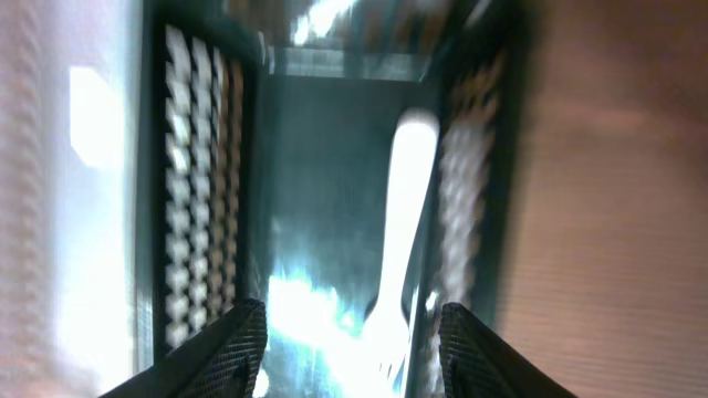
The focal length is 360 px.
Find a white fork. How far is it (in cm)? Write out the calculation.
Position in the image: (414, 148)
Endpoints: (380, 372), (417, 110)
Size in pixels = sqrt((417 - 380)**2 + (372 - 110)**2) = 265 px
Physical size ~ 15.8 cm
Distance = focal length * physical size / size in pixels = 360 * 15.8 / 265 = 21.5 cm
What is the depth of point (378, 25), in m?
0.192
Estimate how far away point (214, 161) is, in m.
0.165
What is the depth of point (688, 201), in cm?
19.2
